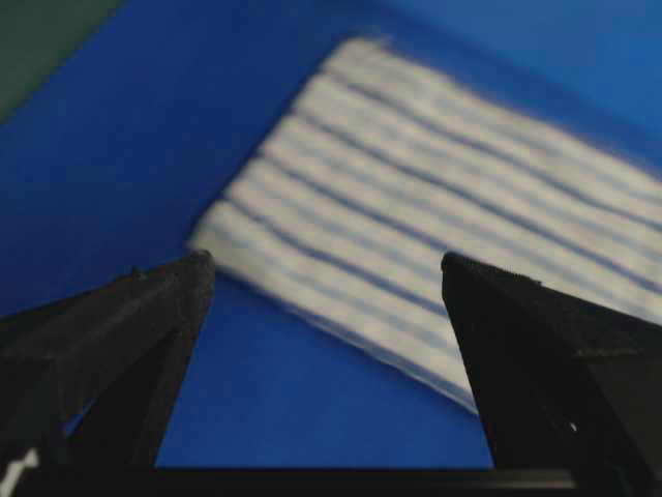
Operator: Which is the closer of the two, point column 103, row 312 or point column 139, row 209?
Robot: point column 103, row 312
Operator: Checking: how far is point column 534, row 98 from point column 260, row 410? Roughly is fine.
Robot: 186 millimetres
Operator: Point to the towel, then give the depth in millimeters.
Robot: column 434, row 208, 271 millimetres
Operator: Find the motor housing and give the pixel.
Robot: motor housing not visible
